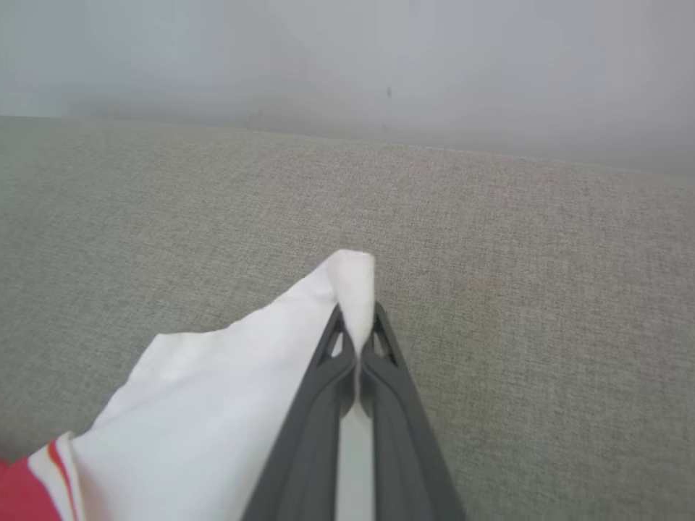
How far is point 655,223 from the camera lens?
0.489 ft

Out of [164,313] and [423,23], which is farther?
[423,23]

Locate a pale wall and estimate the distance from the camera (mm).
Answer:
(405,65), 372 mm

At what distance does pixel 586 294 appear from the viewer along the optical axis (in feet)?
0.450

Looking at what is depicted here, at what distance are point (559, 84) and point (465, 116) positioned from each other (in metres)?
0.095

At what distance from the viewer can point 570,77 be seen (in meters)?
0.324

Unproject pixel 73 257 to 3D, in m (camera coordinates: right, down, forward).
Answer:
(-0.164, -0.002, 0.215)

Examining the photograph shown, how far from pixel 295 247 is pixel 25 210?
217 mm

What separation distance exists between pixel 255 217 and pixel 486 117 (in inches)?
11.97

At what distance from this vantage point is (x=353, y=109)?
1.450 ft

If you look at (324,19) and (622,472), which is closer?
(622,472)

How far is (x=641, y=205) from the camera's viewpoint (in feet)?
0.510

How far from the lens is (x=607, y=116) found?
340 mm

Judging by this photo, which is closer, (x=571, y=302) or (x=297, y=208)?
(x=571, y=302)

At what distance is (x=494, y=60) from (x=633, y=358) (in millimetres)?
310

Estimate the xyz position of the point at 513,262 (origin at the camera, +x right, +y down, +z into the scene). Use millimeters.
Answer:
(72, 1, 152)

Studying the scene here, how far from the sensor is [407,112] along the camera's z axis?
420 mm

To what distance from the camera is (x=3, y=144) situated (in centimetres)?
33.2
